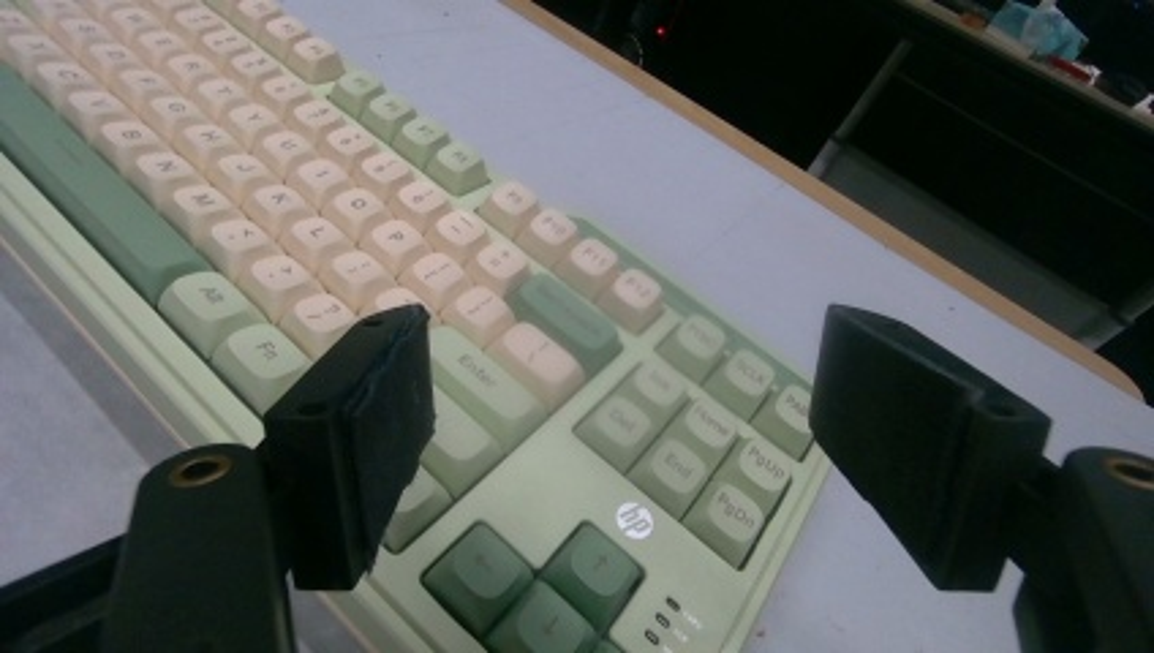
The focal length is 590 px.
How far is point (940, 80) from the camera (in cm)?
135.7
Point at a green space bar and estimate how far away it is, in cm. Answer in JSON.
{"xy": [118, 221], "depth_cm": 16.1}
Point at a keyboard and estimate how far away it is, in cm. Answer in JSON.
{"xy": [246, 202], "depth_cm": 18.5}
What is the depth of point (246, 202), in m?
0.18
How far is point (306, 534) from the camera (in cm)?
6.9
